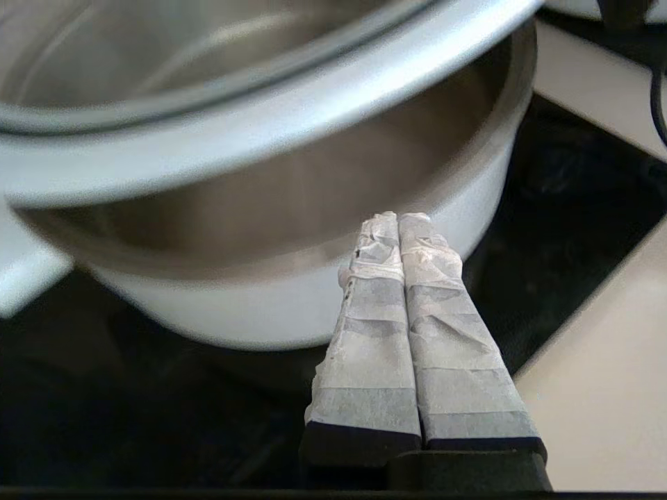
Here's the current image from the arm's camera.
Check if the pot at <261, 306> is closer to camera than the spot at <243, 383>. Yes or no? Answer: yes
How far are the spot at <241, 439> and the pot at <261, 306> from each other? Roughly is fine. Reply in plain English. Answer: Around 9 cm.
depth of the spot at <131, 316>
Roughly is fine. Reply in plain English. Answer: That's 32 cm.
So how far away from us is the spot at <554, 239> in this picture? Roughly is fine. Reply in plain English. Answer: About 30 cm from the camera.
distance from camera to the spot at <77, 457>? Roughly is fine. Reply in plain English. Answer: Its depth is about 27 cm.
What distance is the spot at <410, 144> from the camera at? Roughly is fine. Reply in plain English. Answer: I'd say 35 cm.
